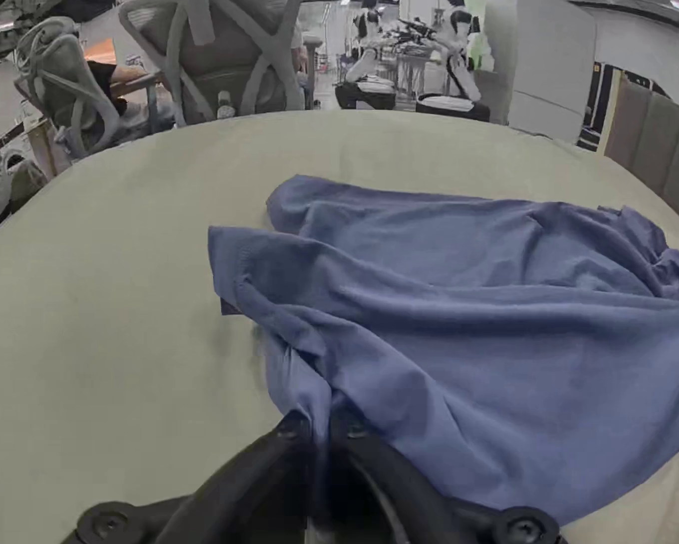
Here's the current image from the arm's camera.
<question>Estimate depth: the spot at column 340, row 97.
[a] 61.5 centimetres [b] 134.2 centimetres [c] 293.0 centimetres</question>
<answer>c</answer>
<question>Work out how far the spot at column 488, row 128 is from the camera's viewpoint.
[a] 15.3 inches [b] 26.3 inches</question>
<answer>b</answer>
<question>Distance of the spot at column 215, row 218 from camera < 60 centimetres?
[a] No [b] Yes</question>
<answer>b</answer>
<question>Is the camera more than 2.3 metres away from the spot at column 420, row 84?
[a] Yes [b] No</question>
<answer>a</answer>
